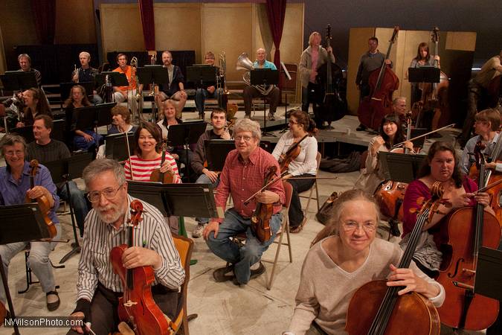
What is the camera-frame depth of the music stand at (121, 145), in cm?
458.6
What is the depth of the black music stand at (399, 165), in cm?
371.4
